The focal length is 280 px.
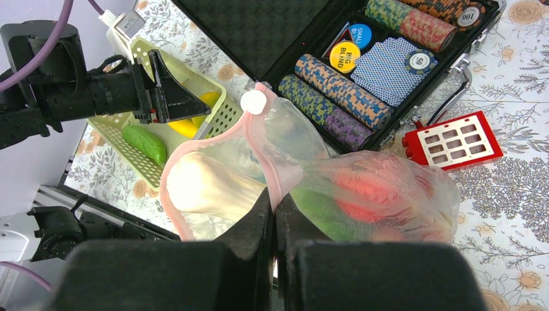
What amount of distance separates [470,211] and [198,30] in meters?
0.633

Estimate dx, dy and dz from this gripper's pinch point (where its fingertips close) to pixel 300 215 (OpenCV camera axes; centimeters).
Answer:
(0.9, 0.3, -4.5)

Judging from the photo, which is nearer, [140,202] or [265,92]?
[265,92]

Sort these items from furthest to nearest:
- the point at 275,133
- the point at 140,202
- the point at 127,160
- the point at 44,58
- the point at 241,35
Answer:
1. the point at 140,202
2. the point at 127,160
3. the point at 241,35
4. the point at 44,58
5. the point at 275,133

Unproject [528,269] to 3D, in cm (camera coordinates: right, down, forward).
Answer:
(29.6, 13.0, 32.6)

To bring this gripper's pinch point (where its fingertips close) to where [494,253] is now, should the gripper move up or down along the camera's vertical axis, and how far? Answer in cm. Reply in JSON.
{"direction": "down", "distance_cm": 9.9}

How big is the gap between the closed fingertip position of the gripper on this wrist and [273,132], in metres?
0.054

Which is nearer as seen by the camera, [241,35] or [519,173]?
[519,173]

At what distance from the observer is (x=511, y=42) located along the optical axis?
1.286 feet

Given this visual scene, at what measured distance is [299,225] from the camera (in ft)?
0.305

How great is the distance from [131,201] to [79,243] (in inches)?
4.78

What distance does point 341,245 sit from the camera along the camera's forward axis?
0.110ft

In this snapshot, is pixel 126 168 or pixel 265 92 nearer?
pixel 265 92

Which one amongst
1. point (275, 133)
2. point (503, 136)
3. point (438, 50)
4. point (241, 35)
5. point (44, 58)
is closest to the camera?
point (275, 133)

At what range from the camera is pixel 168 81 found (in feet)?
1.314

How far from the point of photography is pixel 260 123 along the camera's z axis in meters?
0.186

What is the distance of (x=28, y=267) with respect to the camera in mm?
656

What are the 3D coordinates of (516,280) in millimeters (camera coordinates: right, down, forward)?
(283, 144, 327)

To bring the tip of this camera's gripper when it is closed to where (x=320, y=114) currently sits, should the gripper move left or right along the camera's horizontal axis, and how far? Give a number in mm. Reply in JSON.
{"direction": "right", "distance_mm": 67}

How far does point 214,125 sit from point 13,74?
0.848 feet

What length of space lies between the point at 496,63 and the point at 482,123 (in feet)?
0.364

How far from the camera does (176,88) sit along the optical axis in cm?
41.0

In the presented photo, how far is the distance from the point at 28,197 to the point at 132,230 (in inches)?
15.18

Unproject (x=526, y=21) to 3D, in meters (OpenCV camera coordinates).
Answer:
(0.352, -0.194, 0.391)

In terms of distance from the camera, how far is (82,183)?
0.666 m

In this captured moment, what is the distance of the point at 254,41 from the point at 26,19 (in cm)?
58.6

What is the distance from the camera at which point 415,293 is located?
31mm
